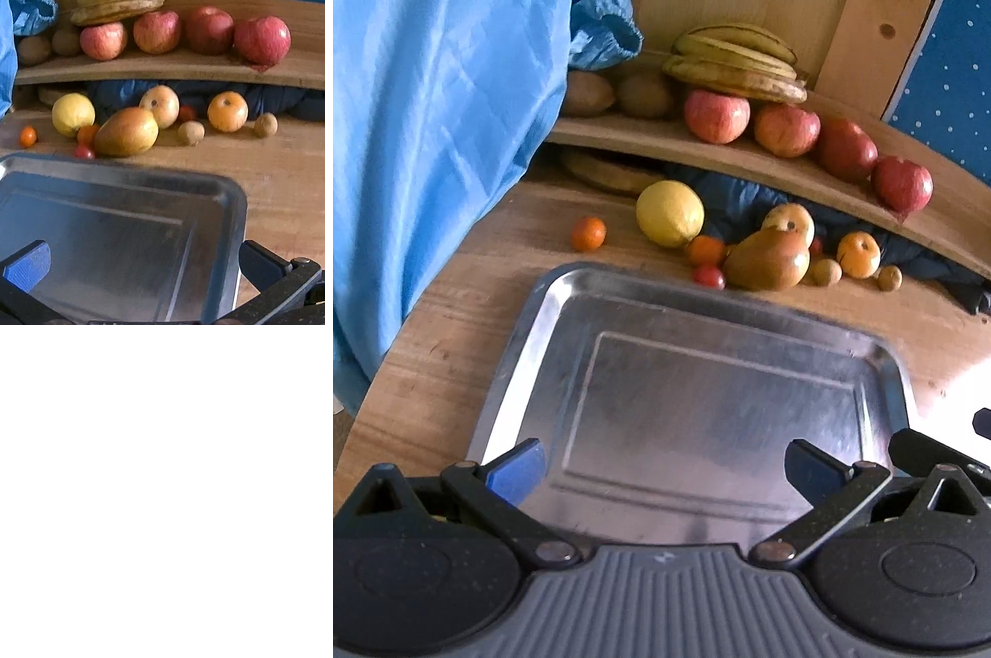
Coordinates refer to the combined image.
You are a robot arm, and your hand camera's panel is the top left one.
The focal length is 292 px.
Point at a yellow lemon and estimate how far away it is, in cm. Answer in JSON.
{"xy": [73, 114], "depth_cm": 34.4}
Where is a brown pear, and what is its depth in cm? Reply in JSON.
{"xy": [127, 132], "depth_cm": 30.1}
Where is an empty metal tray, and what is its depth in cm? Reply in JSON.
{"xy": [235, 212], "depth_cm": 23.6}
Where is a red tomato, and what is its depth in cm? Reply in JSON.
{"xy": [85, 150], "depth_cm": 32.1}
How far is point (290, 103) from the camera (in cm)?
31.9
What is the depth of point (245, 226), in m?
0.22
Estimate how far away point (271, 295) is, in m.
0.07
